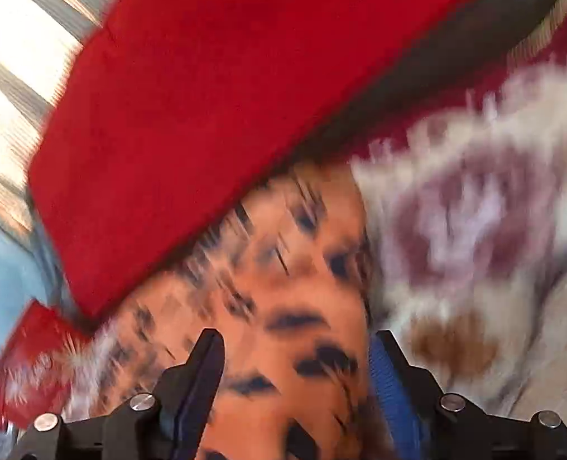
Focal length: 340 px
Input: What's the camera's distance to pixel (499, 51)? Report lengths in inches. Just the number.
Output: 10.3
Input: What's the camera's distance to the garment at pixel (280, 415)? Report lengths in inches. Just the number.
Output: 5.3
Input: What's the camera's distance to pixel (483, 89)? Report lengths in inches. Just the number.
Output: 10.1
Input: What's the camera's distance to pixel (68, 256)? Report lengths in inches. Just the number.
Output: 31.9
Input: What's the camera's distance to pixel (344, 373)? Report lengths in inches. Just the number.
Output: 5.9
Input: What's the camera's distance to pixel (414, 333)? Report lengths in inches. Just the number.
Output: 7.1
